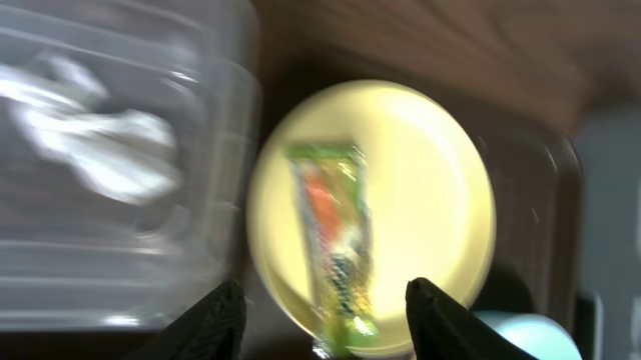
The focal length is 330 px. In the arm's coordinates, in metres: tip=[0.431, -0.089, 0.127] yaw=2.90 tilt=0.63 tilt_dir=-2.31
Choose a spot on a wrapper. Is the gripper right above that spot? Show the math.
Wrapper: pixel (336, 249)
Where the gripper would land: (259, 248)
Gap right in the picture ~ 0.054 m
Gap up in the picture ~ -0.002 m
Picture right, in the arm's axes = (cos(yaw), sin(yaw)) = (cos(2.90), sin(2.90)) = (-0.971, 0.239)
Picture up, in the arm's axes = (-sin(yaw), cos(yaw)) = (-0.239, -0.971)
Move = gap right * picture right + gap up * picture up = 0.054 * (-0.971, 0.239) + (-0.002) * (-0.239, -0.971) = (-0.052, 0.015) m
Target = tip + move = (0.431, -0.089) + (-0.052, 0.015) = (0.379, -0.074) m
Distance to move = sqrt((-0.052)**2 + 0.015**2) = 0.054 m
Lined up (within 0.02 m)? 0.054 >= 0.02, so no
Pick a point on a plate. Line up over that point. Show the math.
Plate: pixel (431, 200)
Where the gripper would land: (259, 248)
Gap right in the picture ~ 0.135 m
Gap up in the picture ~ 0.033 m
Picture right, in the arm's axes = (cos(yaw), sin(yaw)) = (cos(2.90), sin(2.90)) = (-0.971, 0.239)
Picture up, in the arm's axes = (-sin(yaw), cos(yaw)) = (-0.239, -0.971)
Move = gap right * picture right + gap up * picture up = 0.135 * (-0.971, 0.239) + 0.033 * (-0.239, -0.971) = (-0.139, 0.000) m
Target = tip + move = (0.431, -0.089) + (-0.139, 0.000) = (0.292, -0.089) m
Distance to move = sqrt((-0.139)**2 + 0.000**2) = 0.139 m
Lined up before the move (within 0.02 m)? 0.139 >= 0.02, so no
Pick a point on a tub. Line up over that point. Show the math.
Tub: pixel (121, 270)
Where the gripper would land: (259, 248)
Gap right in the picture ~ -0.079 m
Gap up in the picture ~ -0.013 m
Picture right, in the arm's axes = (cos(yaw), sin(yaw)) = (cos(2.90), sin(2.90)) = (-0.971, 0.239)
Picture up, in the arm's axes = (-sin(yaw), cos(yaw)) = (-0.239, -0.971)
Move = gap right * picture right + gap up * picture up = -0.079 * (-0.971, 0.239) + (-0.013) * (-0.239, -0.971) = (0.080, -0.006) m
Target = tip + move = (0.431, -0.089) + (0.080, -0.006) = (0.511, -0.095) m
Distance to move = sqrt(0.080**2 + (-0.006)**2) = 0.080 m
Lined up before the move (within 0.02 m)? 0.080 >= 0.02, so no
